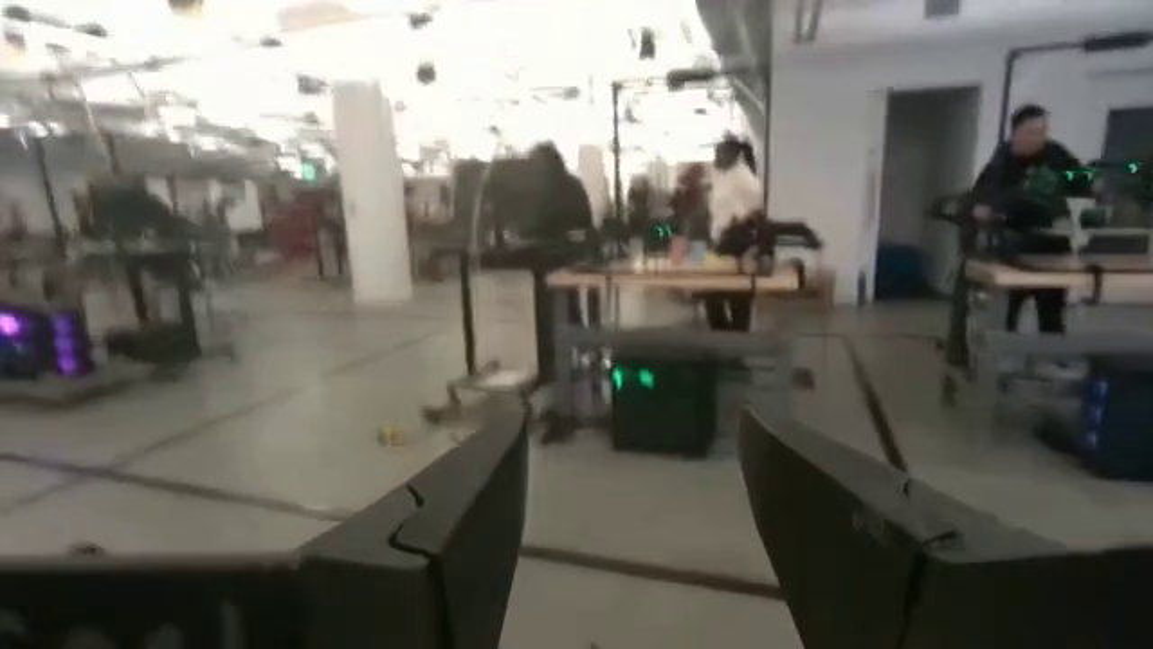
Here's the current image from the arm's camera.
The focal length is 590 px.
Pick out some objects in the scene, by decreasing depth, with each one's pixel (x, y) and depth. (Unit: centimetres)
- blue bin: [899, 269]; 595.5 cm
- white column: [372, 181]; 551.8 cm
- black computer tower: [35, 343]; 384.1 cm
- small yellow object: [388, 435]; 317.4 cm
- black computer tower: [663, 402]; 283.2 cm
- wooden workbench: [716, 274]; 280.3 cm
- wooden workbench: [1054, 273]; 252.5 cm
- black computer tower: [1116, 440]; 240.8 cm

